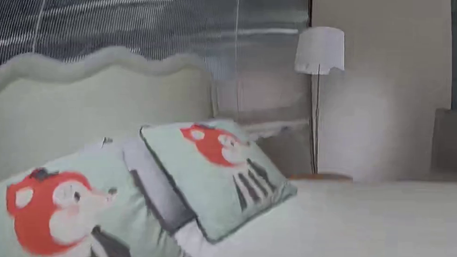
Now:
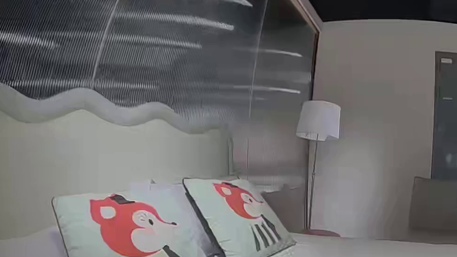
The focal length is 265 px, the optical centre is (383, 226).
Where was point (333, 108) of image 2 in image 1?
[335, 34]
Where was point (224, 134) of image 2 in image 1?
[203, 74]
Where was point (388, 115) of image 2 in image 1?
[400, 44]
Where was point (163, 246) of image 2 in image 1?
[93, 229]
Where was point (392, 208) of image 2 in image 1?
[409, 146]
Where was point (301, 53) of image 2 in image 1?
out of view
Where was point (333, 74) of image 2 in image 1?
[334, 3]
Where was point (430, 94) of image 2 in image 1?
[446, 20]
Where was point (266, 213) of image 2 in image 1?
[254, 157]
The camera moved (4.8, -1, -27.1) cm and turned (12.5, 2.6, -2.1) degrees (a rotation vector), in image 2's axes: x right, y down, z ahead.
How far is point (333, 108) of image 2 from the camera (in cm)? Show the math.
Match in image 1: (335, 34)
Lens distortion: too large to triangulate
Depth ≈ 206.1 cm
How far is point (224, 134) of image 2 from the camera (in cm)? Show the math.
Match in image 1: (203, 74)
Lens distortion: too large to triangulate
Depth ≈ 130.2 cm
